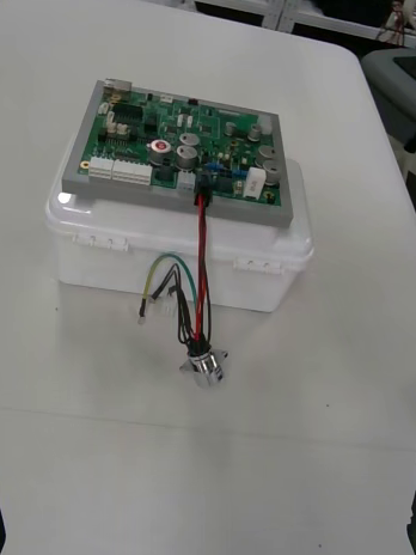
Q1. Of the board at (182, 151) and the surface at (124, 296), which lies nearer to the camera?
A1. The board at (182, 151)

Q2. Of the surface at (313, 87) and the surface at (274, 298), which lies nearer to the camera?
A2. The surface at (274, 298)

Q3. Of the surface at (366, 165) and the surface at (13, 152), which lies nearer to the camera?
A3. The surface at (13, 152)

Q4. Of the surface at (402, 25) and the surface at (193, 390), which lies nearer to the camera?
A4. The surface at (193, 390)

Q5. What's the straight distance from the surface at (313, 87) over to the board at (182, 151), in centimeters?
A5. 57.9 centimeters

